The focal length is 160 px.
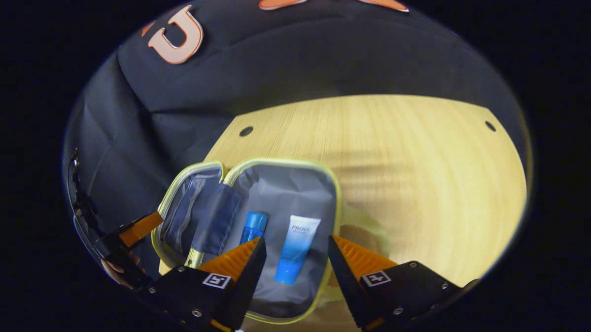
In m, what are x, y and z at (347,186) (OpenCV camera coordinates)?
(0.089, 0.040, 0.261)

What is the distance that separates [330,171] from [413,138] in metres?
0.228

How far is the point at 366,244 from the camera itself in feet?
0.617

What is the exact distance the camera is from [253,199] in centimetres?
28.9

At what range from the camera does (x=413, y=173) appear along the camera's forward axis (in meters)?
0.227

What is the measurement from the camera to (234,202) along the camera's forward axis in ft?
0.873

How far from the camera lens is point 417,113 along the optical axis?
0.304m

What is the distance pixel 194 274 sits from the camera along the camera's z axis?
5.9 centimetres

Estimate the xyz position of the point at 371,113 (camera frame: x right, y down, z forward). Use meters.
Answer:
(0.194, -0.154, 0.354)

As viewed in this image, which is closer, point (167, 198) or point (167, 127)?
point (167, 198)

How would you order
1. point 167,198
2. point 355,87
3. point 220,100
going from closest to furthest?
point 167,198, point 355,87, point 220,100

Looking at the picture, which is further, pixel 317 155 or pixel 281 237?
pixel 317 155

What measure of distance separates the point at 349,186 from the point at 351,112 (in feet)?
0.795

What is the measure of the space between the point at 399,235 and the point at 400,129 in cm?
25.7

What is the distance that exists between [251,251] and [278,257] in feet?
0.411

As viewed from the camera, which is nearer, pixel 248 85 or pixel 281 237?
pixel 281 237

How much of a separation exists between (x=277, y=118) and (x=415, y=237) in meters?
0.474

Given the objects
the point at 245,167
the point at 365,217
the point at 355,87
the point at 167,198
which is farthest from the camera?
the point at 355,87

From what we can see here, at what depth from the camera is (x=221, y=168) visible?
0.313 meters

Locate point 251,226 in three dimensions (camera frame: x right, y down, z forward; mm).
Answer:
(-72, 111, 232)

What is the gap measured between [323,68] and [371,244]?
439 millimetres

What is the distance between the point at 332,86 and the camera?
1.263 ft

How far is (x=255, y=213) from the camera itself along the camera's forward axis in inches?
9.76
